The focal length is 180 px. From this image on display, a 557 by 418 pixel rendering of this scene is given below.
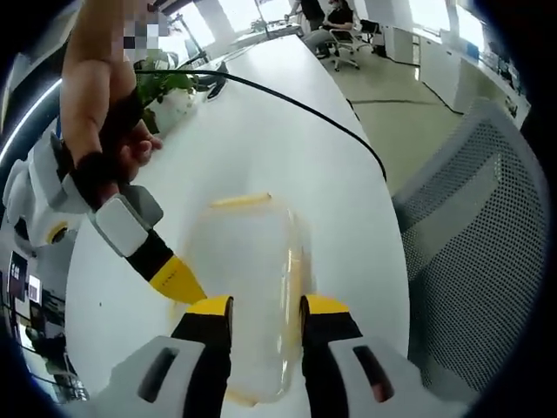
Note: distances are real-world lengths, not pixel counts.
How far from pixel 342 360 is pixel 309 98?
445 mm

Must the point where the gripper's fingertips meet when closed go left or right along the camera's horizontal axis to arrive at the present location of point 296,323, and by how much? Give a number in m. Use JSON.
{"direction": "right", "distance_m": 0.026}

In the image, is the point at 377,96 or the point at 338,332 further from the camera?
the point at 377,96

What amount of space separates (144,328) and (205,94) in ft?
2.595

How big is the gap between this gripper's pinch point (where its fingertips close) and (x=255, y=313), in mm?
89

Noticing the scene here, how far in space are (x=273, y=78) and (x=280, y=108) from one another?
226mm

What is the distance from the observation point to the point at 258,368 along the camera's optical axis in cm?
14.8

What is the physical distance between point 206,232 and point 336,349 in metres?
0.242

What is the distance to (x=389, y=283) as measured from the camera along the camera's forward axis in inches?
6.16

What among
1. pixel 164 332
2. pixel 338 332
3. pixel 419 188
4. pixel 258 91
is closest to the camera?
pixel 338 332

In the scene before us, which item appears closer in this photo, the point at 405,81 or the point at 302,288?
the point at 302,288

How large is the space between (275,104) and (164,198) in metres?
0.330

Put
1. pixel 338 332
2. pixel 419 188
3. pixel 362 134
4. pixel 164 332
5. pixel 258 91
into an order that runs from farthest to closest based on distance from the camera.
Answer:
pixel 258 91 > pixel 362 134 > pixel 164 332 > pixel 419 188 > pixel 338 332

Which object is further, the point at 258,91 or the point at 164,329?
the point at 258,91

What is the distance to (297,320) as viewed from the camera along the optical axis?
0.553 ft

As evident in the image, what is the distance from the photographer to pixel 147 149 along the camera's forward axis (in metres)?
0.125

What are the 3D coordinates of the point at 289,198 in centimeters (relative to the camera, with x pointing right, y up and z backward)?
(2.0, 1.7, -24.6)

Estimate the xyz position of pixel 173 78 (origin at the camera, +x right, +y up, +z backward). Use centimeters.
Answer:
(-31.3, 41.2, -39.8)

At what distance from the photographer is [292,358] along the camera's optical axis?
0.147m

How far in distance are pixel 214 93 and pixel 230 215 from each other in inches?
21.65

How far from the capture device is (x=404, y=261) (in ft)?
0.533

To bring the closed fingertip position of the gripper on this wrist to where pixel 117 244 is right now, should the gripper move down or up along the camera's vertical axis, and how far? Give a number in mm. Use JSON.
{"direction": "up", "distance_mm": 32}

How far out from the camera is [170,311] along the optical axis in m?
0.213

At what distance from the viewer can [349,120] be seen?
0.291m

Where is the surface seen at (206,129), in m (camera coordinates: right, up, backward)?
(-0.178, 0.217, -0.431)

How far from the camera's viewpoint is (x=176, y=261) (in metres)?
0.106

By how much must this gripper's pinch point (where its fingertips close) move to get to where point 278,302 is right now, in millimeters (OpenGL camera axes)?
(7, -49, -60)
